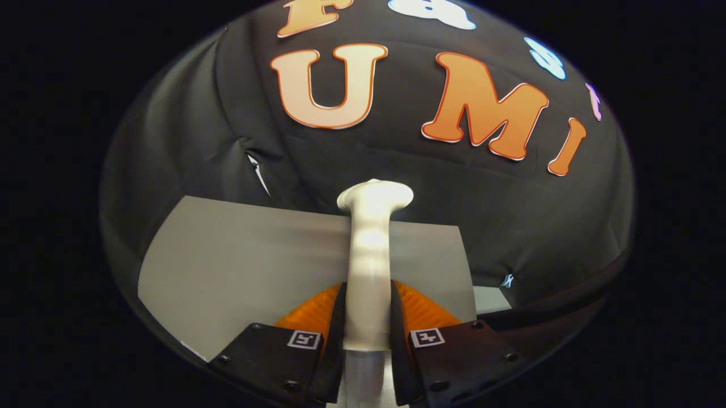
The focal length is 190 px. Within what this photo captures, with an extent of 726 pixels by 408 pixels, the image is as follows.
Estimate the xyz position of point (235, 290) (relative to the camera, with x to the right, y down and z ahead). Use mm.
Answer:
(-130, 89, 132)

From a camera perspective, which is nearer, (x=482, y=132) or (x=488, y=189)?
(x=482, y=132)

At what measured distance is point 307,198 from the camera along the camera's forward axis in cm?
69.2

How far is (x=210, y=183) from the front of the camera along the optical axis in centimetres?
48.0

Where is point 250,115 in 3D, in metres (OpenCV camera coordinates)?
(-0.392, -0.368, 0.450)

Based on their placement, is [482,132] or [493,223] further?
[493,223]

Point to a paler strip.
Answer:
(490, 299)

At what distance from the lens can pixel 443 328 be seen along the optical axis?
67 millimetres

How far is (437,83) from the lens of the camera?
29.2 cm

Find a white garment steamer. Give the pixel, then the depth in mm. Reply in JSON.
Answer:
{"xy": [370, 249], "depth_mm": 143}

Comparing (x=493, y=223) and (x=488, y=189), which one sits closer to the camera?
(x=488, y=189)

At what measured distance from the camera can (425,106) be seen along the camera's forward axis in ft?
1.135

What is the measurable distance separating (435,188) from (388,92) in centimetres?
32.4

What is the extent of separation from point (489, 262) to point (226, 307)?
88.0 centimetres

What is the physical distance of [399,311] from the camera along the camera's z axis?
9.3 centimetres

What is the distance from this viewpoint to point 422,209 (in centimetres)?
57.2

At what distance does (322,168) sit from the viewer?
551 mm

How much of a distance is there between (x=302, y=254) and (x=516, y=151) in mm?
553

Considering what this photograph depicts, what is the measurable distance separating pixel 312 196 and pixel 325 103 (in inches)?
15.14
